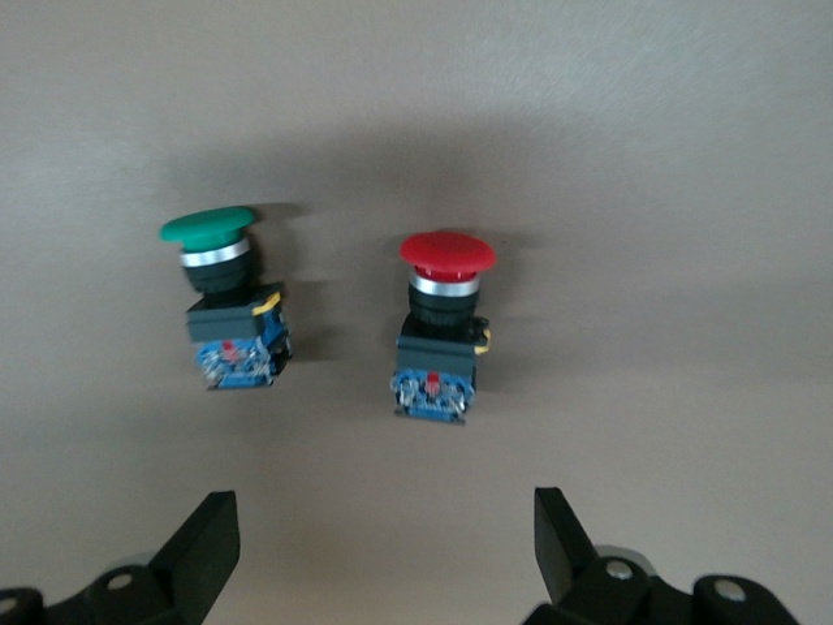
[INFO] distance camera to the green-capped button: 20.9 centimeters
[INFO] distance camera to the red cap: 20.0 centimeters
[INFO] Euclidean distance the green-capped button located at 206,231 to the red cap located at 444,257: 10.0 centimeters
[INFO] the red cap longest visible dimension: 3.8 centimeters
